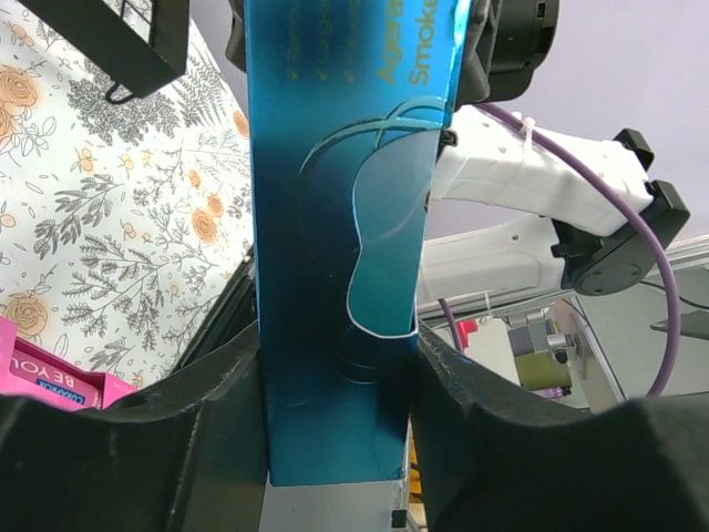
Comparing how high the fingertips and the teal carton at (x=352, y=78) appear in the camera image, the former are lower.
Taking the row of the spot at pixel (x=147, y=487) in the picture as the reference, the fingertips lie above it.
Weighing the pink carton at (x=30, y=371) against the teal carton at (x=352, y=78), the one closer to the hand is the teal carton.
